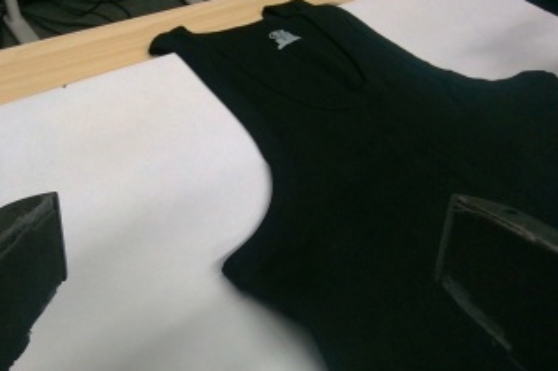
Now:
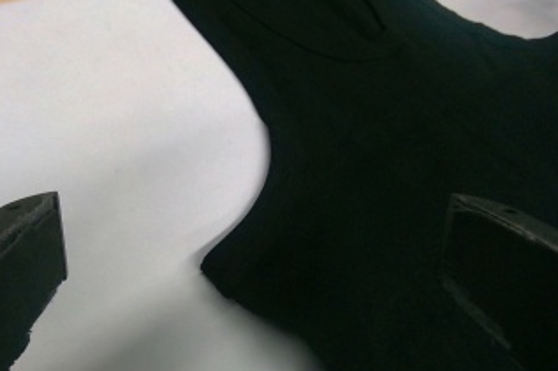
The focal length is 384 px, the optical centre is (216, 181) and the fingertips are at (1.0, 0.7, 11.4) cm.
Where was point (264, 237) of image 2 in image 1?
[269, 246]
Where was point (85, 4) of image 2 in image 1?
[128, 79]
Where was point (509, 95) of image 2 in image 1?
[474, 130]
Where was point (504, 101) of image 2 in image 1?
[469, 134]
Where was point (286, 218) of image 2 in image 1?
[285, 232]
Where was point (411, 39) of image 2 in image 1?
[388, 88]
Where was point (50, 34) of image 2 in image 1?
[104, 104]
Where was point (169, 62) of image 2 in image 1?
[193, 120]
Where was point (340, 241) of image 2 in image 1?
[327, 249]
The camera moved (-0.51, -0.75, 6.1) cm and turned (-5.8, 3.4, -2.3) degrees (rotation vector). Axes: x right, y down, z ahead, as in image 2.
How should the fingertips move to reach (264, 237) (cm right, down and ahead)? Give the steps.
Same point in image 1: (269, 246)
Lens distortion: small
Without the rotation = (269, 246) rotated by (5.8, -3.4, 2.3) degrees = (244, 208)
Shift in y = 208 − 237 = -29 px
Pixels from centre = 208 − 181 = 27 px
Depth = (focal length × move down − pixels from centre × move ahead) / shift = (384 × (-0.75) − 27 × 6.1) / (-29) = (-288 − 164.7) / (-29) = -452.7 / (-29) = 15.6 cm
Right of the camera = (x − centre x) × depth / focal length = (264 − 216) × 15.6 / 384 = 1.9 cm
Down from the camera = (y − centre y) × depth / focal length = (237 − 181) × 15.6 / 384 = 2.3 cm
Offset = (right, down, depth) − fingertips = (1.9, 2.3, 15.6) − (1.0, 0.7, 11.4) = (0.9, 1.6, 4.2) cm
Is that point where the fingertips would close? no
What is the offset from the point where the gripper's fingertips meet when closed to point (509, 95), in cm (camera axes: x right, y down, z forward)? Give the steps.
Same point in image 1: (474, 130)
Lens distortion: small
Without the rotation = (474, 130) rotated by (5.8, -3.4, 2.3) degrees = (449, 102)
Shift in x = 449 − 509 = -60 px
Pixels from centre = 449 − 216 = 233 px
Depth = (focal length × move right − pixels from centre × move ahead) / shift = (384 × (-0.51) − 233 × 6.1) / (-60) = (-195.84 − 1421.3) / (-60) = -1617.14 / (-60) = 27.0 cm
Right of the camera ≈ 20.9 cm
Down from the camera ≈ -6.1 cm
Offset = (right, down, depth) − fingertips = (20.9, -6.1, 27.0) − (1.0, 0.7, 11.4) = (19.9, -6.8, 15.6) cm
Is that point where the fingertips would close? no
